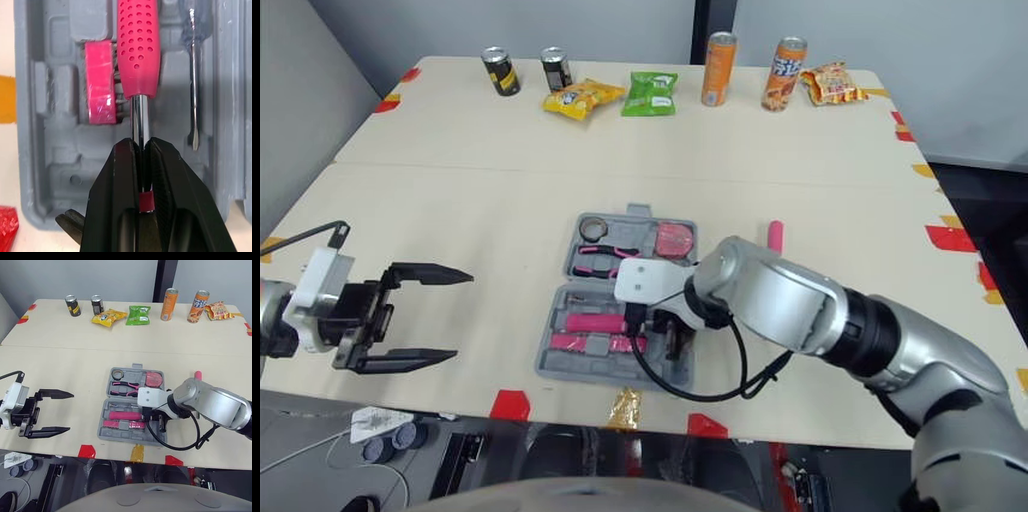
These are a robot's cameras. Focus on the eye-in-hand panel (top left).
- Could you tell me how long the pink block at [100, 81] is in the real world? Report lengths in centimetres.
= 4.7
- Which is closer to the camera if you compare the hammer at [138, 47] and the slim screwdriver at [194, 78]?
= hammer
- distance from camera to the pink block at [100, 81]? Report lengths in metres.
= 0.119
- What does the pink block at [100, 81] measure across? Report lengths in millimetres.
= 16
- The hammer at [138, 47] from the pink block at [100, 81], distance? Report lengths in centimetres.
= 3.1
